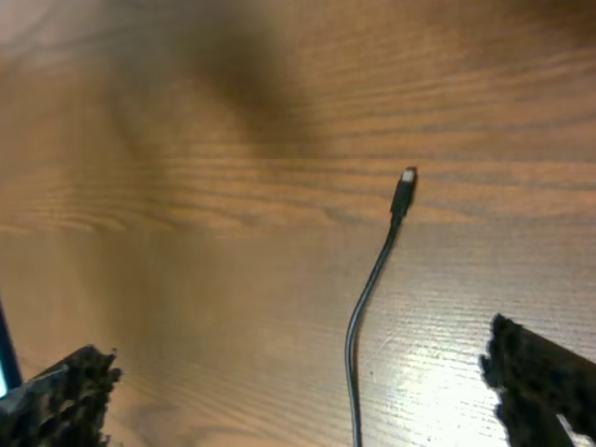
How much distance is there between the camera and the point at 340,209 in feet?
0.963

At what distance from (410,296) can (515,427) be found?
0.184 m

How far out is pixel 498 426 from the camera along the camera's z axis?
0.810 feet

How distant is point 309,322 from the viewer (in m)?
0.312

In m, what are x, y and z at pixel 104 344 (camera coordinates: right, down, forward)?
(-0.226, 0.142, 0.461)

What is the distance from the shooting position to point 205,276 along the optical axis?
368 mm

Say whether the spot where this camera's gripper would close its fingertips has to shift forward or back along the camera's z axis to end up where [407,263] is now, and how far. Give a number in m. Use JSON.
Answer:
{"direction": "forward", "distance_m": 0.175}

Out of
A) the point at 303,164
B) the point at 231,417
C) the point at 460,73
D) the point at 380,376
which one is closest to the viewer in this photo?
the point at 460,73

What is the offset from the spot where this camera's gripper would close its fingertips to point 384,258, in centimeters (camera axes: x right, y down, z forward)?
(6.2, -1.0, 18.2)

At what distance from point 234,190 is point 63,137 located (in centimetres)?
28.1

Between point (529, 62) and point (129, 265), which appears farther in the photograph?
point (129, 265)

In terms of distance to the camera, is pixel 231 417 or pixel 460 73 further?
pixel 231 417

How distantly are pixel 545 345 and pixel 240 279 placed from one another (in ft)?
0.926

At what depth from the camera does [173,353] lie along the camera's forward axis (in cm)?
39.8

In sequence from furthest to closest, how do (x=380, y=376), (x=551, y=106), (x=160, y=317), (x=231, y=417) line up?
(x=160, y=317)
(x=231, y=417)
(x=380, y=376)
(x=551, y=106)

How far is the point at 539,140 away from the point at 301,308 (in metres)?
0.194

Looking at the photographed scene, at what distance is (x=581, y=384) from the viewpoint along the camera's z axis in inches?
2.76

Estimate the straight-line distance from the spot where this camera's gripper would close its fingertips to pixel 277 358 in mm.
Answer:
248

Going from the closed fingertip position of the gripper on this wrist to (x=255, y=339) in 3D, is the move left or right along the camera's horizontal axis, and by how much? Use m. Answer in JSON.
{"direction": "left", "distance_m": 0.033}

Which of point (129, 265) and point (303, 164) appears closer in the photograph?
point (303, 164)

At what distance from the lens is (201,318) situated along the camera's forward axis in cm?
37.4

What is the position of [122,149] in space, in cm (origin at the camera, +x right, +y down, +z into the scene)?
(-18.8, -7.9, 42.1)

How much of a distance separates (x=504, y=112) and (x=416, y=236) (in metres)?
0.089

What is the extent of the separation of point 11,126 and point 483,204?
61.5 centimetres

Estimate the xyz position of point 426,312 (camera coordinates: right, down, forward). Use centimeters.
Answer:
(8.3, 5.8, 26.6)

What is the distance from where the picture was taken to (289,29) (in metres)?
0.307

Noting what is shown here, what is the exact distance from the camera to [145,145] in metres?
0.402
